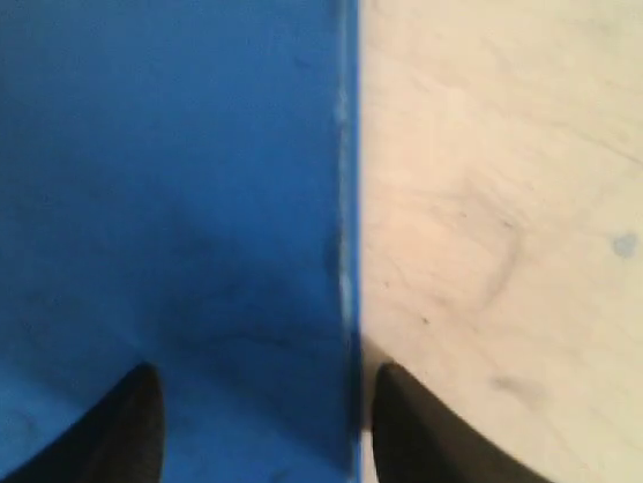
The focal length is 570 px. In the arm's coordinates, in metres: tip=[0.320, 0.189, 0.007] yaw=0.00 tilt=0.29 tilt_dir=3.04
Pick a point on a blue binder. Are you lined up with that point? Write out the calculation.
Blue binder: pixel (192, 324)
Spot straight below the gripper: (270, 402)
Gap right in the image: about -0.017 m
Gap up in the image: about 0.016 m
Image right, in the arm's axes = (cos(yaw), sin(yaw)) = (cos(0.00), sin(0.00)) = (1.000, 0.000)
Image up, in the arm's axes = (-sin(yaw), cos(yaw)) = (0.000, 1.000)
Move = gap right * image right + gap up * image up = -0.017 * (1.000, 0.000) + 0.016 * (0.000, 1.000) = (-0.017, 0.016) m
Target = tip + move = (0.320, 0.189) + (-0.017, 0.016) = (0.303, 0.205) m
Distance to move = sqrt((-0.017)^2 + 0.016^2) = 0.023 m
Lined up (within 0.02 m)? 0.023 >= 0.02, so no
